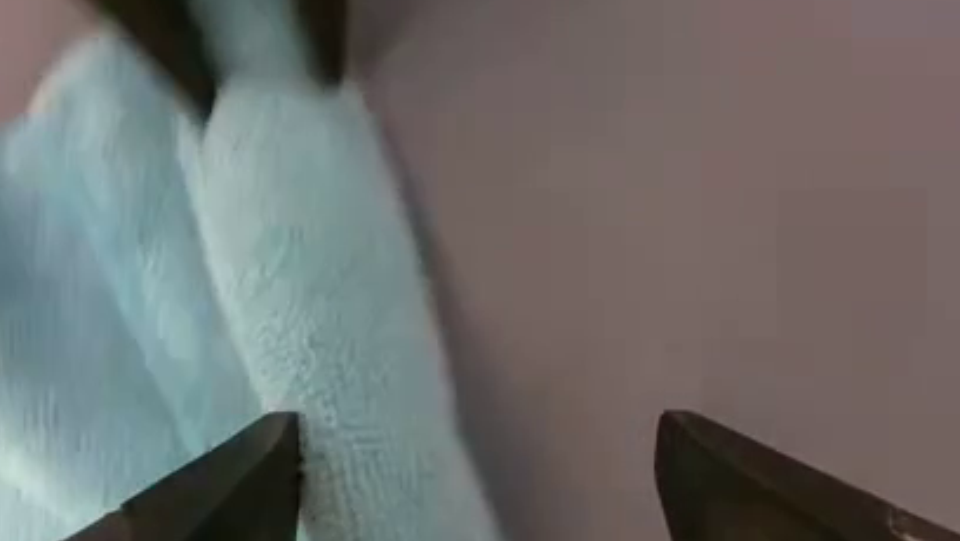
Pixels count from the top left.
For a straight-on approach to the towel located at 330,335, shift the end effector 2.4 cm left and 0.6 cm up.
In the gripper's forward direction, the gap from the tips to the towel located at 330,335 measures 3.0 cm.
